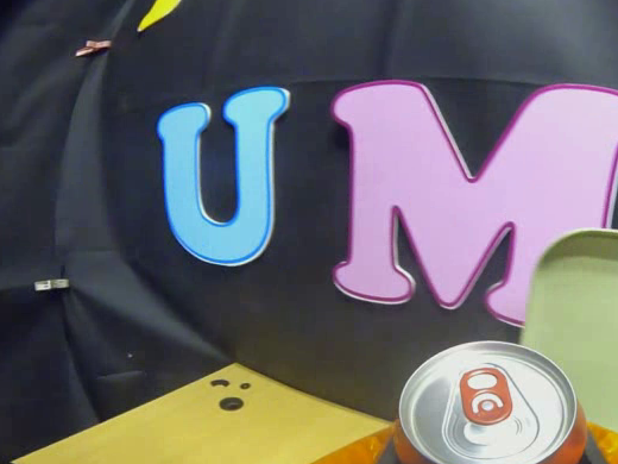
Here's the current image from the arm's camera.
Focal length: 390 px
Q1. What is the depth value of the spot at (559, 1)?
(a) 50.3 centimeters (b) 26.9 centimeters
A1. (b) 26.9 centimeters

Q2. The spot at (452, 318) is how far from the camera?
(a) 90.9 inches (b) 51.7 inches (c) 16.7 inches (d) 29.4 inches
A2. (c) 16.7 inches

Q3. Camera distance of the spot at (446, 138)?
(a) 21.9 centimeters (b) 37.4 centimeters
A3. (b) 37.4 centimeters

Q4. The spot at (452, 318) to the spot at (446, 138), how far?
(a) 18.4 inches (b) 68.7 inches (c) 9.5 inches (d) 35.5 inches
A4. (c) 9.5 inches

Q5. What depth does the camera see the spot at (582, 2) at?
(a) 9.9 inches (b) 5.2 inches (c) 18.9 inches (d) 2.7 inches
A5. (a) 9.9 inches

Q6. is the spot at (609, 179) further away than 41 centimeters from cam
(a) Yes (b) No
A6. (b) No

